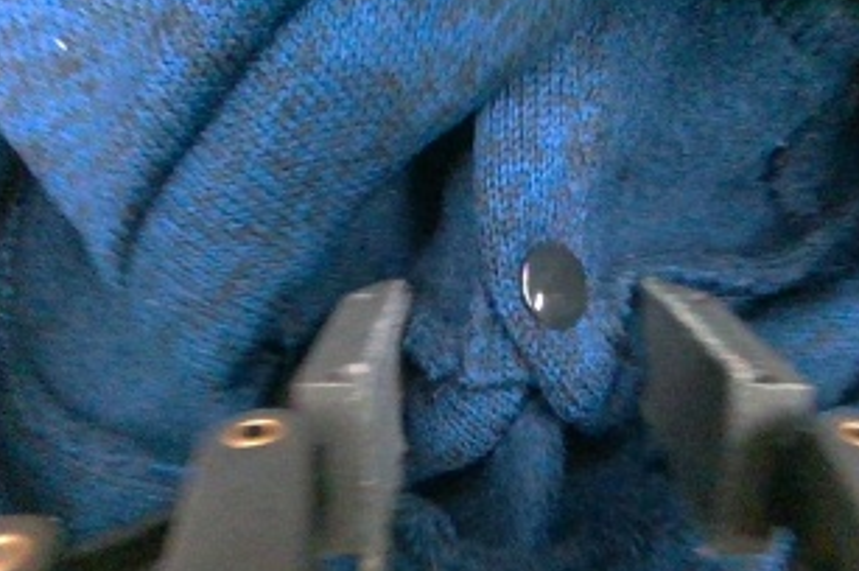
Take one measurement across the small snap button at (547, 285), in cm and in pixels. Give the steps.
Physical span ≈ 1.0 cm
Opposite edges: (521, 285), (586, 285)
Apparent span = 586 - 521 = 65 px
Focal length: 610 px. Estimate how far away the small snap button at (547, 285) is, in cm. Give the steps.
Depth = focal length · physical span / apparent span = 610 · 1.0 / 65 = 9.4 cm
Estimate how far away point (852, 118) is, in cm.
10.0
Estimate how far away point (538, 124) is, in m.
0.088
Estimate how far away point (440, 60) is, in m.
0.079
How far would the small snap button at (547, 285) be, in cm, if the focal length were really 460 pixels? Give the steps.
Depth = focal length · physical span / apparent span = 460 · 1.0 / 65 = 7.1 cm
